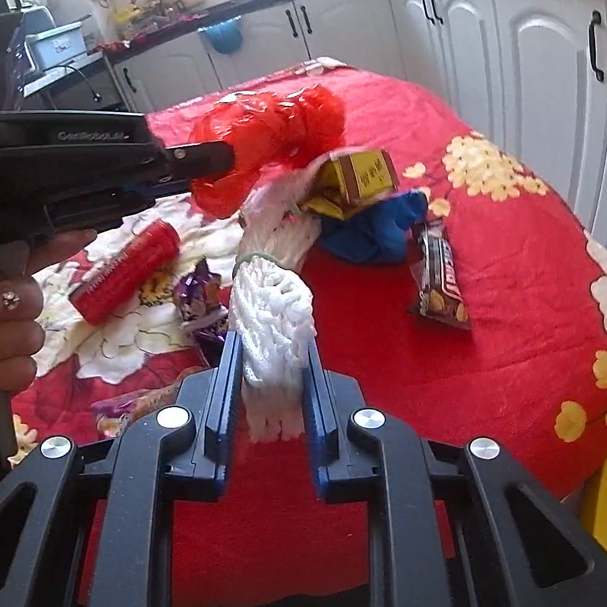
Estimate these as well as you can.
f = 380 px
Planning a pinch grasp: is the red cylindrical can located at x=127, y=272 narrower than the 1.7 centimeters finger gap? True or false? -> False
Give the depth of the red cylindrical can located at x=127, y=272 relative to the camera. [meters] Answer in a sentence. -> The depth of the red cylindrical can located at x=127, y=272 is 0.251 meters.
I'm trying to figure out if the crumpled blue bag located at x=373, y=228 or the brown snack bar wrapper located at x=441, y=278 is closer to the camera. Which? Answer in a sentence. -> Of the brown snack bar wrapper located at x=441, y=278 and the crumpled blue bag located at x=373, y=228, the one nearer the lens is the brown snack bar wrapper.
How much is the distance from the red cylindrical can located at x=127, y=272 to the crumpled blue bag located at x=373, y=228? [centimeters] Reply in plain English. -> Straight-line distance, the red cylindrical can located at x=127, y=272 to the crumpled blue bag located at x=373, y=228: 16.4 centimeters.
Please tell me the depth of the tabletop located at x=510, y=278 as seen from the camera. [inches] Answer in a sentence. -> In camera coordinates, the tabletop located at x=510, y=278 has a depth of 6.7 inches.
